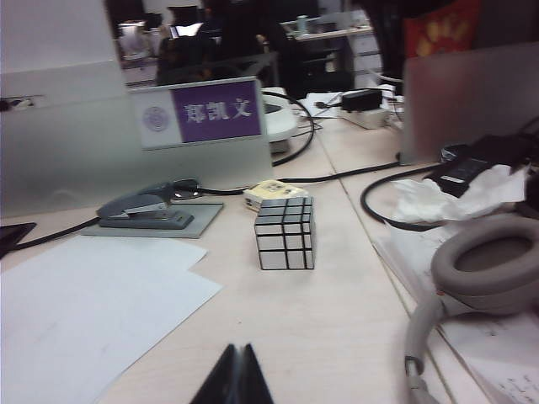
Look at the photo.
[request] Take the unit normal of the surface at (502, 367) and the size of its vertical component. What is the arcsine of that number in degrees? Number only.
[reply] 89
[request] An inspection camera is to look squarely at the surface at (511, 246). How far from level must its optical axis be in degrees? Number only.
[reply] 55
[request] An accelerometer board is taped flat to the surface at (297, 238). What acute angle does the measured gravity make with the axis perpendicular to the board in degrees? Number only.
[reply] 86
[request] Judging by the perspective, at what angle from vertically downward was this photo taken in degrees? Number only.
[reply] 64
